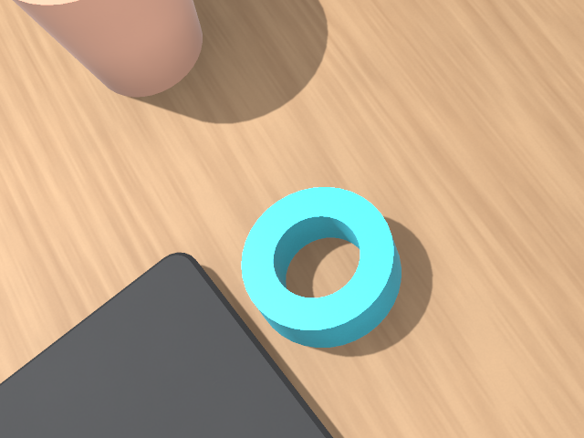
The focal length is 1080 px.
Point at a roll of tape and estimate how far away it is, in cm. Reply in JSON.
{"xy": [302, 229], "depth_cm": 40.0}
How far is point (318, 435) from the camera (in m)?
0.366
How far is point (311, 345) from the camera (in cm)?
39.1
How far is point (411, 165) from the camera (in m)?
0.415
